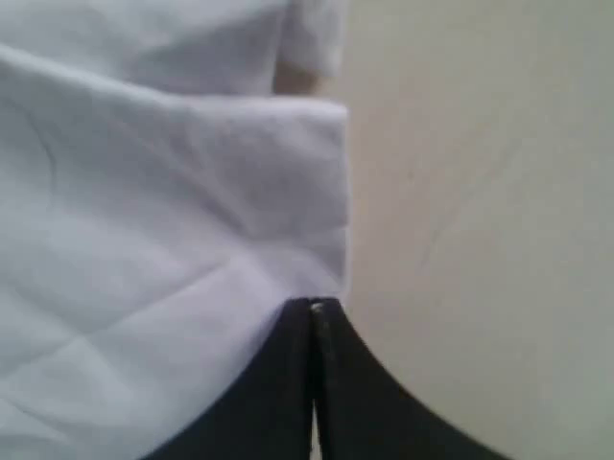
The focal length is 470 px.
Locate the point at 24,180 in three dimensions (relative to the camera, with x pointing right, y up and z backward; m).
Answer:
(-0.066, 0.007, -0.112)

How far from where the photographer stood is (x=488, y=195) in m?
0.110

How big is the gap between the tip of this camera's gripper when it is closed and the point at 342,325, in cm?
2.2

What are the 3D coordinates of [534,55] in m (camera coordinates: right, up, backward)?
(0.046, 0.031, -0.095)

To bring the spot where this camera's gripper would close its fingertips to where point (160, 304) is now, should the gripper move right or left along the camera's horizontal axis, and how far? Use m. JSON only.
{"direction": "left", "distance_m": 0.040}

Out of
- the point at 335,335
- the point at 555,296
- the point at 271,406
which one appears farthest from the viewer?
the point at 555,296

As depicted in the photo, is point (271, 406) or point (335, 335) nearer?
point (271, 406)

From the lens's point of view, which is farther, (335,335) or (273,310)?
(273,310)

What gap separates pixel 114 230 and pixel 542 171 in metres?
0.101

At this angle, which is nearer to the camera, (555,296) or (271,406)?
(271,406)

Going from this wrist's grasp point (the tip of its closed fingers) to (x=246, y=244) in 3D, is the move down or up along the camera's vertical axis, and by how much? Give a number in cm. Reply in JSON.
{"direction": "up", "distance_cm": 2.3}

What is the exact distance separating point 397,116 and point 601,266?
6.3 cm

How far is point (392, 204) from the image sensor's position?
11.3cm

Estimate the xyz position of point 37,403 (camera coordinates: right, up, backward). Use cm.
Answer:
(-8.3, -6.1, -14.8)

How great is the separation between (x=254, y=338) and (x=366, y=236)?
42 millimetres

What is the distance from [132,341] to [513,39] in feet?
0.394

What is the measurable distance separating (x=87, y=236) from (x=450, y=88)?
93 millimetres

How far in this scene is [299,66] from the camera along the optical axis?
0.098 metres

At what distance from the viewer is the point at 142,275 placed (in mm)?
122

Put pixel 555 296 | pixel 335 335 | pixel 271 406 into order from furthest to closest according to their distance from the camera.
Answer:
1. pixel 555 296
2. pixel 335 335
3. pixel 271 406

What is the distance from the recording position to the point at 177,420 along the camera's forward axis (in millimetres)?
144

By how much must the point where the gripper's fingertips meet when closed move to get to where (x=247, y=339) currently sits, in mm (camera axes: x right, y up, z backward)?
(-17, -3, -8)

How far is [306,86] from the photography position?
0.102 metres

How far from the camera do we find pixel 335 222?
4.20 inches

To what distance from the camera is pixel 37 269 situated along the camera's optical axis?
0.124 metres

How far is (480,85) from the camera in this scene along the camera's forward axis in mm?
98

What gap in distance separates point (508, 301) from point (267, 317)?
6.3 cm
